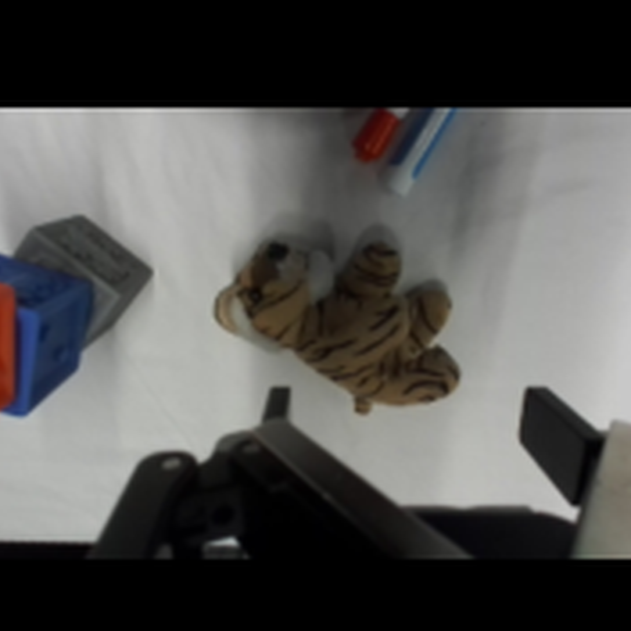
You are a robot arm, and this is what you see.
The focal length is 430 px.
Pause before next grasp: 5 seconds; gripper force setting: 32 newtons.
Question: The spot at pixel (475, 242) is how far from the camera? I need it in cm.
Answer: 28.0

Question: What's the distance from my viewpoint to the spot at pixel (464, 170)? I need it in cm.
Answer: 26.6

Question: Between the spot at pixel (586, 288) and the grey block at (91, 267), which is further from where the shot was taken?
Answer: spot at pixel (586, 288)

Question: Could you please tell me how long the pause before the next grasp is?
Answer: The pause before the next grasp is 5 seconds.

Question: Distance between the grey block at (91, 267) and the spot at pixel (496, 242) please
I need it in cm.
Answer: 24.4

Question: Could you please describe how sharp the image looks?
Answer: The image looks rather soft and slightly blurry.

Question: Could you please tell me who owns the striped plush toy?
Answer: The photo can't show that.

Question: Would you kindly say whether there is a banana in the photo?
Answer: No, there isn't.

